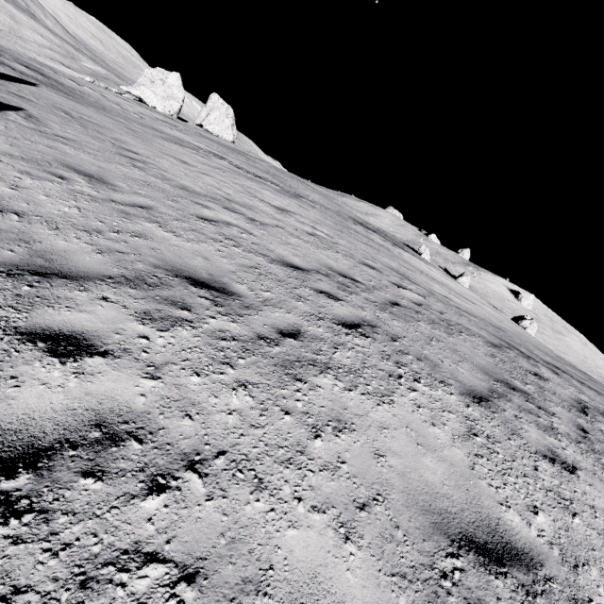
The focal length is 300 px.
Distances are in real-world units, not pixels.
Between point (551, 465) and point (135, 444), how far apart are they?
4804 millimetres

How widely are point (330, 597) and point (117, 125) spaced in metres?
15.9

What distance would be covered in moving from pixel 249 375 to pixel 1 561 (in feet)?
6.33

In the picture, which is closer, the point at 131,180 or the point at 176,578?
the point at 176,578

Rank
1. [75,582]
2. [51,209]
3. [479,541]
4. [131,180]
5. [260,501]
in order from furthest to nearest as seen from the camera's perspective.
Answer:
[131,180] → [51,209] → [479,541] → [260,501] → [75,582]

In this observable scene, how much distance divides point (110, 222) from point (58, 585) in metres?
4.64

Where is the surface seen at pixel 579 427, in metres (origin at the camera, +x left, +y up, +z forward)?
(-5.13, -2.33, 5.57)

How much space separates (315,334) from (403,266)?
10099 mm

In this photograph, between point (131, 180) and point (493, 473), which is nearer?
point (493, 473)

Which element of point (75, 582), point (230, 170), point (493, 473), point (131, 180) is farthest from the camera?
point (230, 170)

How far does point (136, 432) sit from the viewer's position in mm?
2139

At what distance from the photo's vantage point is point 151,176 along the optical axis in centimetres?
792

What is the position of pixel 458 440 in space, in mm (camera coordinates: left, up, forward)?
(-1810, -1602, 3500)

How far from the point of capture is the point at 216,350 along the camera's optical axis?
3.18 metres

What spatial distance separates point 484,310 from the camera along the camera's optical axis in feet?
48.9

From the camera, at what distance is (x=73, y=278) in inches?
128

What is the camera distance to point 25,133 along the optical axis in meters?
6.67

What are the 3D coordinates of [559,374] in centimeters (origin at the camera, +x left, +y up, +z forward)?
(-762, -214, 895)

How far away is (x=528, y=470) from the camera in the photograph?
140 inches

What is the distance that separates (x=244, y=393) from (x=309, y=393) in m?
0.71

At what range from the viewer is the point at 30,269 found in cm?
312

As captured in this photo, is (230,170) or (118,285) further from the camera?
(230,170)

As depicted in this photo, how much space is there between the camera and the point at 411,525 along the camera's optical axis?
237 cm
